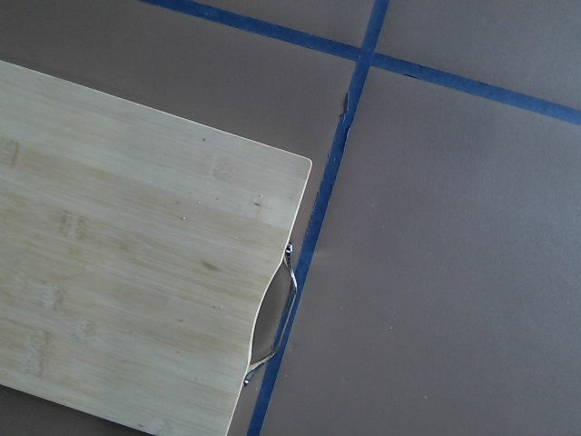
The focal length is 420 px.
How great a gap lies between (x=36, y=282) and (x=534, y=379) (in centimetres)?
39.2

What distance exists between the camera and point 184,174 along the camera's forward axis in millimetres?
311

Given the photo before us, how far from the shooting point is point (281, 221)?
12.26 inches

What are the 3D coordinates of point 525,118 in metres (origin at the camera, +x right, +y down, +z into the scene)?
(0.177, -0.074, 0.315)

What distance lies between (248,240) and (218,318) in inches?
2.51

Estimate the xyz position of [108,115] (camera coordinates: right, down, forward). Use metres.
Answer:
(-0.136, -0.075, 0.312)

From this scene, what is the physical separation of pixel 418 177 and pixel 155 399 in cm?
26.3

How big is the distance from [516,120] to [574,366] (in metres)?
0.197

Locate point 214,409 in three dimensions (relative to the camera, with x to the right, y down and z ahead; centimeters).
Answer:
(-5.8, 14.8, 32.1)

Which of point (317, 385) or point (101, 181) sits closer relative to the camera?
point (101, 181)

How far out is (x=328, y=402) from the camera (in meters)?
0.334

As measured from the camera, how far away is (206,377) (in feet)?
1.047

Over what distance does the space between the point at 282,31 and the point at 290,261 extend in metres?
0.175

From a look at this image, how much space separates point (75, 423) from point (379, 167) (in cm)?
31.1

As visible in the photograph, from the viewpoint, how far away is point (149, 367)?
0.319 m

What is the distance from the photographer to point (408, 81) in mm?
316

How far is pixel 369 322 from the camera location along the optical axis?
0.329 metres

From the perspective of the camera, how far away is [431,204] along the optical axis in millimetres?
322

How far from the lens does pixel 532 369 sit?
12.89 inches

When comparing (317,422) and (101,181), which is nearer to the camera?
(101,181)
